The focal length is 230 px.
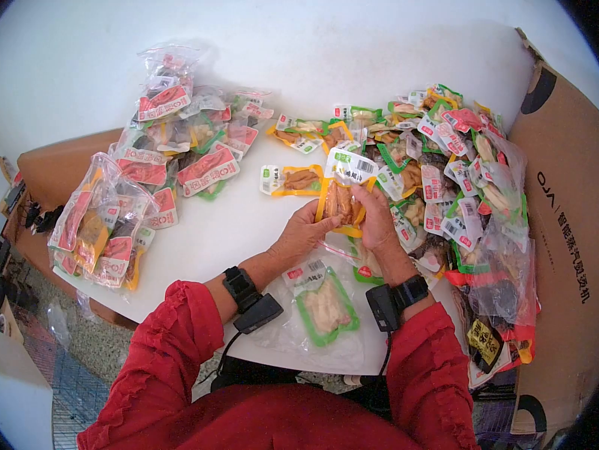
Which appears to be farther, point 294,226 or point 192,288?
point 294,226

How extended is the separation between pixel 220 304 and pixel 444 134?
0.509 meters

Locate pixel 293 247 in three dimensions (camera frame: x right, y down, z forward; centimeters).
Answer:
(-0.8, 3.3, 33.2)

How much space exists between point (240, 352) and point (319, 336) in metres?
0.120

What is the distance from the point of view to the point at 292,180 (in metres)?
0.468

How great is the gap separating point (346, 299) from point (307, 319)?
68mm

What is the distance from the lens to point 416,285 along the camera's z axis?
298 millimetres

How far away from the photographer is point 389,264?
0.321 meters

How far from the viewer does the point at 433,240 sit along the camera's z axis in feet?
1.286

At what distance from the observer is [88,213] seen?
305 millimetres

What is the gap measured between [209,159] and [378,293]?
1.410ft

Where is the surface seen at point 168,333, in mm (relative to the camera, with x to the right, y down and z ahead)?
(-166, 140, 236)

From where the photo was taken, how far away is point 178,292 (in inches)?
10.79

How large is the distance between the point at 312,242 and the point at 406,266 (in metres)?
0.147

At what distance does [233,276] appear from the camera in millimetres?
305

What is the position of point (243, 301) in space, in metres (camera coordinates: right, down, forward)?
(-0.078, 0.109, 0.306)

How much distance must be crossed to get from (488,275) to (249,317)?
1.294 ft

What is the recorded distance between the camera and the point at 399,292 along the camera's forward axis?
0.299 meters

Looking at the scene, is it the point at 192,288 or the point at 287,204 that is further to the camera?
the point at 287,204

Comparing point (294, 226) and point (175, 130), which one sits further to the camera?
point (175, 130)

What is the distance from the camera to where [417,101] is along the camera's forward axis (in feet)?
1.412
